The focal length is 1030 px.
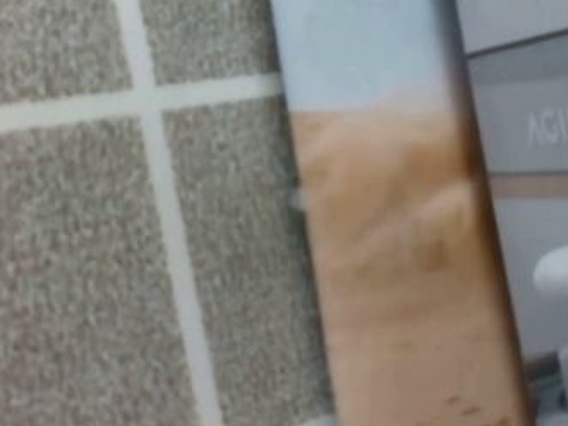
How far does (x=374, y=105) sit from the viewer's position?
0.118 meters

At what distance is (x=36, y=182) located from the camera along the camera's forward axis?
9.7 centimetres

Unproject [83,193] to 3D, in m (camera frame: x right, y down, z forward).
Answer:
(-0.019, -0.002, 0.100)

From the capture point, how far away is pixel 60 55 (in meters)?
0.100

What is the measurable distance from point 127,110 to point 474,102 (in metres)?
0.045

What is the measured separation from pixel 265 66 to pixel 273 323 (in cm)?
2.8

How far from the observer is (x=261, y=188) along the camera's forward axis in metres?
0.112

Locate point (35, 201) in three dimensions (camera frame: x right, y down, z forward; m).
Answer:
(-0.023, -0.001, 0.097)

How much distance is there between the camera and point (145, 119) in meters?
0.105

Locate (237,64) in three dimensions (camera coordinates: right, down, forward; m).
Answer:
(-0.005, -0.016, 0.112)

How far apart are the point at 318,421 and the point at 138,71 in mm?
43

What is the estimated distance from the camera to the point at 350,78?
0.117m

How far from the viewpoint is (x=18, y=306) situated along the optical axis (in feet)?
0.311

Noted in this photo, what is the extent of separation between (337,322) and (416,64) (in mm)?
32

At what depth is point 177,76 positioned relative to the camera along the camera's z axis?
0.107 meters

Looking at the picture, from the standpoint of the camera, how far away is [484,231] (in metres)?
0.126
